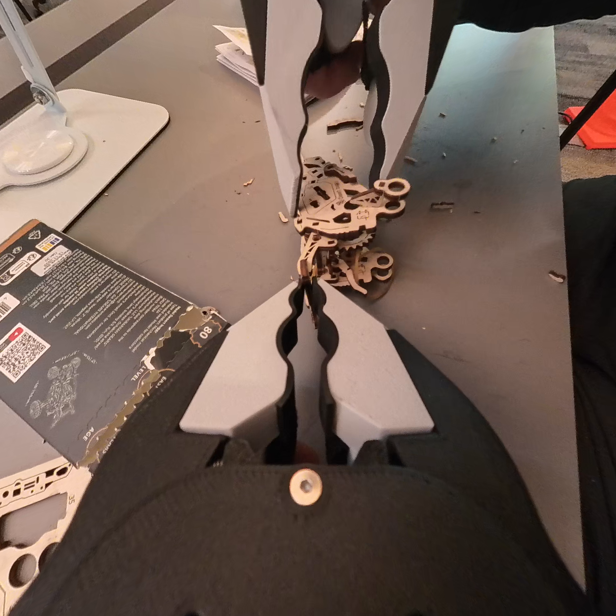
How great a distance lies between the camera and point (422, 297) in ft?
0.60

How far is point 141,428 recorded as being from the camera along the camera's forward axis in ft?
0.21

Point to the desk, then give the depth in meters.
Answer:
(483, 233), 0.205 meters

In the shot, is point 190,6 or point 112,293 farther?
point 190,6

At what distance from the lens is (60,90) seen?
319 millimetres

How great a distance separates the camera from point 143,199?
0.23m

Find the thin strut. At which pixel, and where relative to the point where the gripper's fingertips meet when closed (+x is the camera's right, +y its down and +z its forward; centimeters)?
(308,266), offset (0.0, -0.7, -1.2)

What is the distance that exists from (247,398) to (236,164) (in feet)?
0.82

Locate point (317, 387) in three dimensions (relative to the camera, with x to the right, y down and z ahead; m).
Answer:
(0.006, 0.049, 0.160)

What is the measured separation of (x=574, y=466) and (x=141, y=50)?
0.62m

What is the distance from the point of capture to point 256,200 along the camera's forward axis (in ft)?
0.75

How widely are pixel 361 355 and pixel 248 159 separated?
245mm

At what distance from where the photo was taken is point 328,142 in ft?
0.85

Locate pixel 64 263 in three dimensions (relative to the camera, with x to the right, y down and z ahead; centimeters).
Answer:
(-16.4, -3.0, 17.5)

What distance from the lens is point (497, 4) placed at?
0.642 feet

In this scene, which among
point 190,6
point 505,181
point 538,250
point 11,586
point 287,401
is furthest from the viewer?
point 190,6

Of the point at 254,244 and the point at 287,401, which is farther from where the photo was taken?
the point at 254,244

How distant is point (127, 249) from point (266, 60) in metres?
0.17

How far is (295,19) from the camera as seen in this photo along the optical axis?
0.383 ft
